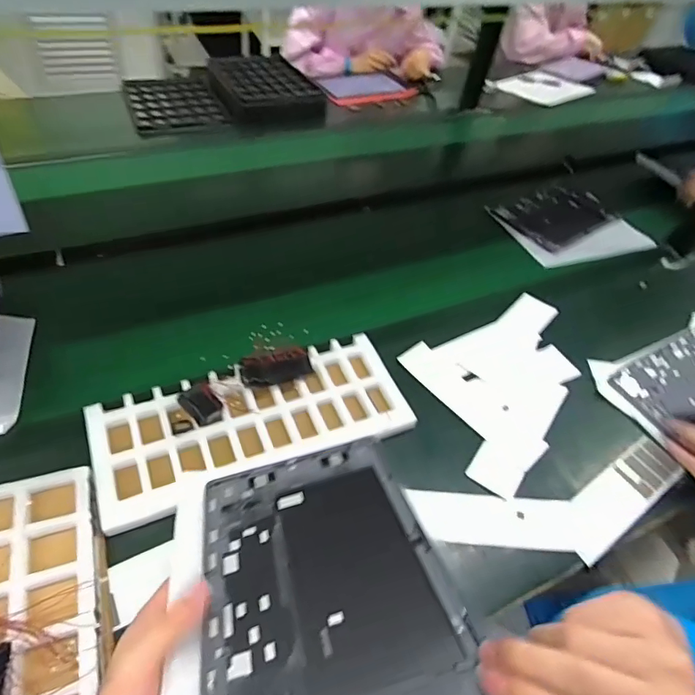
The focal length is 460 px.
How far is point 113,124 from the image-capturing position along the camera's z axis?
1.015 m

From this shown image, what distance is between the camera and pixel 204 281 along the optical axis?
757 millimetres

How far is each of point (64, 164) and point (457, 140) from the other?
1020 mm

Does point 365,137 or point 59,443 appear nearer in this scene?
point 59,443

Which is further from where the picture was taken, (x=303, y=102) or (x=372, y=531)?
(x=303, y=102)

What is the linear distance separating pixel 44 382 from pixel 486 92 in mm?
1340

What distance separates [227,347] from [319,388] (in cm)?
23.9

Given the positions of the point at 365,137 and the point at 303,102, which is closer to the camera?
the point at 303,102

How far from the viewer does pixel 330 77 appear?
143.9 cm

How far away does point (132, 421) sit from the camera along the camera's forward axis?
0.521 metres

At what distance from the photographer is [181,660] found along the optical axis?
0.916ft

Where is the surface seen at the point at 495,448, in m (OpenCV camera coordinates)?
(0.185, 0.128, 0.601)

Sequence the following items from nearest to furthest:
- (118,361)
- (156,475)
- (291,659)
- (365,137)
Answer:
(291,659), (156,475), (118,361), (365,137)

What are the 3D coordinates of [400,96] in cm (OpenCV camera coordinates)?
(13.8, -67.7, 128.2)

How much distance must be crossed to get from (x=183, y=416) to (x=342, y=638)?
330mm

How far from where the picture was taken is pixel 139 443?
0.505m

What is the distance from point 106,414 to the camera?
0.517 m

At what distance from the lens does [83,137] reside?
38.37 inches

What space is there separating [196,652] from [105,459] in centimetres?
27.6

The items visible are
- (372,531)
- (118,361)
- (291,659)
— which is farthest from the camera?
(118,361)

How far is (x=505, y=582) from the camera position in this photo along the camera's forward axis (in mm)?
509

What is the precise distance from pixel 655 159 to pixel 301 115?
0.831 metres

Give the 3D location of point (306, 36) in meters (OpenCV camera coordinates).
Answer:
(-0.125, -0.911, 1.372)
